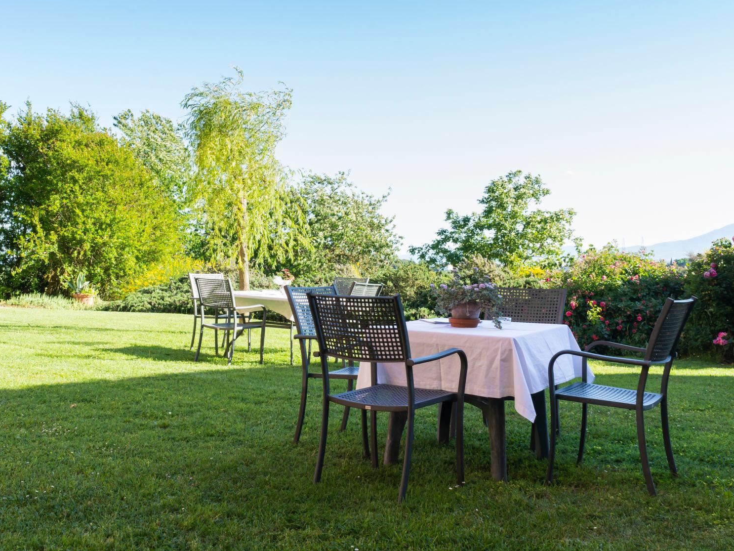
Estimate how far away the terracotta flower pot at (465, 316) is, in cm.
407.8
